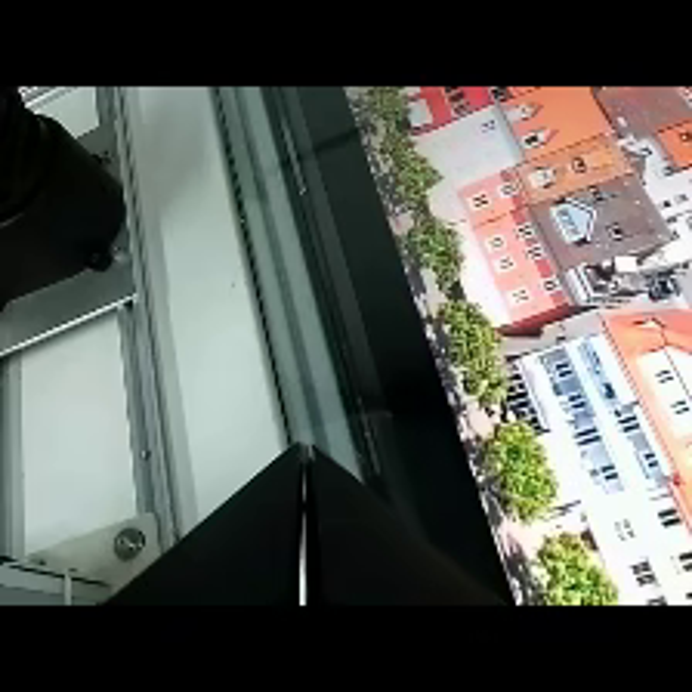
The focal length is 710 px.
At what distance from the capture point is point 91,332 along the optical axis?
56.5cm

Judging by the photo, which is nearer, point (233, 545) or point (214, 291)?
point (233, 545)

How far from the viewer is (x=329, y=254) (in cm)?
50.3

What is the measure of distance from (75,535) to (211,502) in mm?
107

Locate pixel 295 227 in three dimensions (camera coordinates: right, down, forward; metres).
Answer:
(-0.004, -0.117, 0.526)

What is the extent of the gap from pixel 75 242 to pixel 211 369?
0.506ft

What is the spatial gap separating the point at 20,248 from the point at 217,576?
0.483 metres

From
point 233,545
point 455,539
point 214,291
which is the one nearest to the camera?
point 233,545

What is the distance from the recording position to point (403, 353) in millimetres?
446

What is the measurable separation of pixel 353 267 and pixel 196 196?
0.557 ft

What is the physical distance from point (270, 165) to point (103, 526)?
303mm

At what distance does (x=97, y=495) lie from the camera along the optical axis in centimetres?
49.8

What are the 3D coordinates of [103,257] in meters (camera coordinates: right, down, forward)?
(-0.155, -0.099, 0.557)

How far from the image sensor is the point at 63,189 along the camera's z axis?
51.9cm

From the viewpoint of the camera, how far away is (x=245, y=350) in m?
0.499

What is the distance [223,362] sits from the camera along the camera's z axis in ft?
1.647

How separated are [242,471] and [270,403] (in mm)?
49

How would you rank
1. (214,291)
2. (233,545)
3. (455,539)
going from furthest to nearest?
(214,291) → (455,539) → (233,545)

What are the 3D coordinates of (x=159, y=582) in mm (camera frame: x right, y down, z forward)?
(-22, 31, 112)

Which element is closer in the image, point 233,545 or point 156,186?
point 233,545

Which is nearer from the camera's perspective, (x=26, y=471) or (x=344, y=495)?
(x=344, y=495)

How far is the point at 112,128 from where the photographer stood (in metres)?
0.638

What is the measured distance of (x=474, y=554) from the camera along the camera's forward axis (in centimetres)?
37.8
